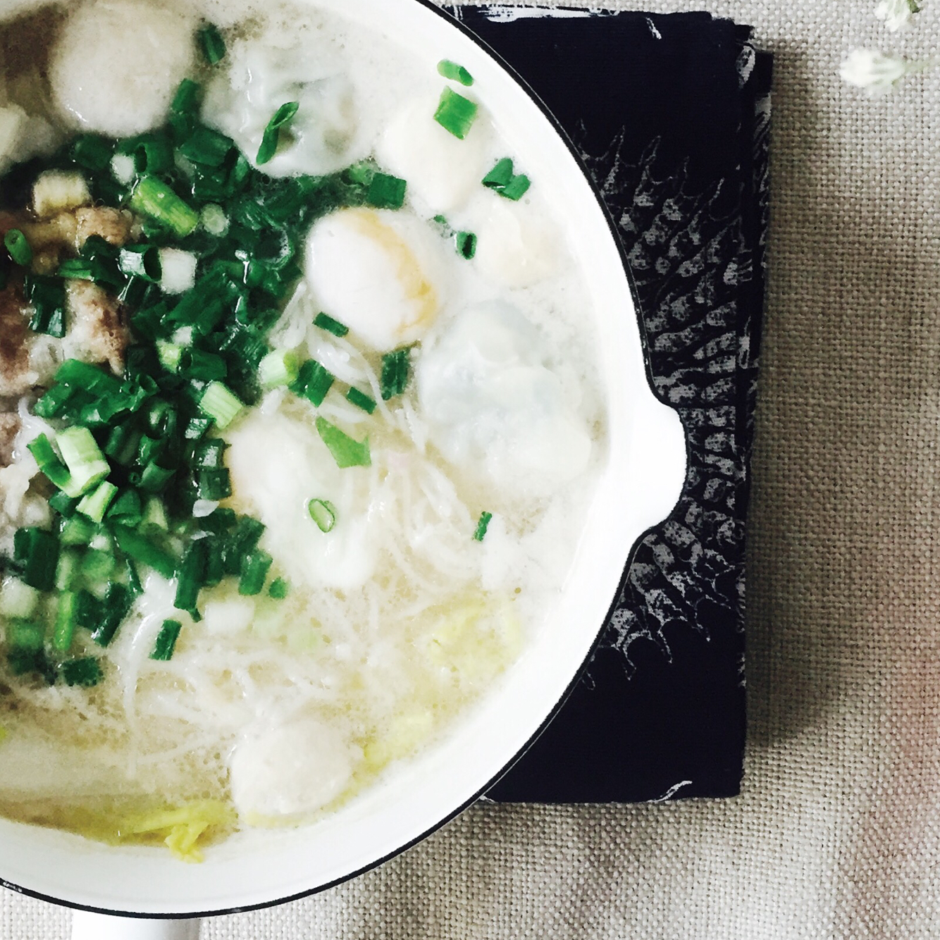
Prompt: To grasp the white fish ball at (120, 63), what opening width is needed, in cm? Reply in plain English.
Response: Measured across, the white fish ball at (120, 63) comes to 2.8 cm.

